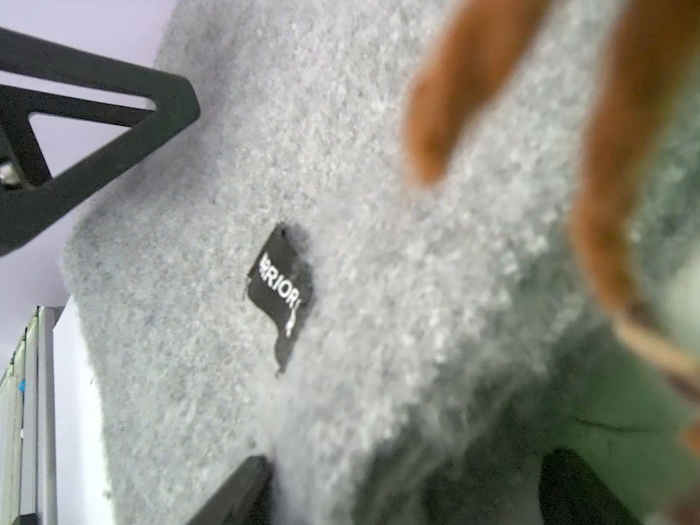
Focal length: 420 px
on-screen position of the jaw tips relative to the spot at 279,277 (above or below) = below
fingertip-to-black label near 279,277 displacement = left by 4 cm, up by 2 cm, forward by 5 cm
